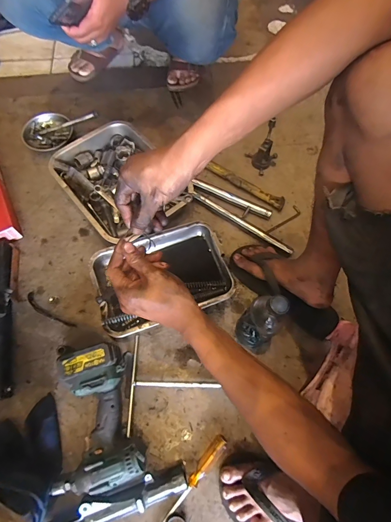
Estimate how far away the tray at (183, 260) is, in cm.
68.1
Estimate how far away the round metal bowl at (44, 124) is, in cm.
88.3
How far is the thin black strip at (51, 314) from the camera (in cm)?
66.7
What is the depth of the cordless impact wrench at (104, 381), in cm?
55.4
